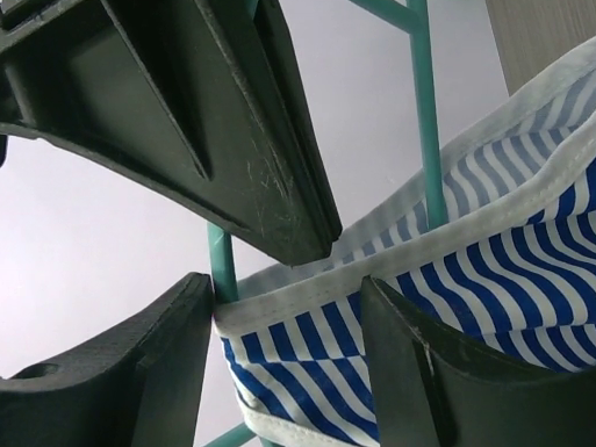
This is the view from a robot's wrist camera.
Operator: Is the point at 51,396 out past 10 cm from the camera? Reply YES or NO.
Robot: NO
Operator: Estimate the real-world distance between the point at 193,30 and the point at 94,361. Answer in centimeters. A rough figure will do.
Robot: 8
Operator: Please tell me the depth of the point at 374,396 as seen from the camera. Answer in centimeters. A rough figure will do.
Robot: 12
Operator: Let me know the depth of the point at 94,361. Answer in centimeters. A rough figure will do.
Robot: 7
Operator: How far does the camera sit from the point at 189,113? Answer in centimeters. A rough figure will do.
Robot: 11
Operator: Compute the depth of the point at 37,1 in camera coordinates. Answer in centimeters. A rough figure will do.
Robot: 10
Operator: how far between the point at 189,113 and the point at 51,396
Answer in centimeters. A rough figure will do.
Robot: 8
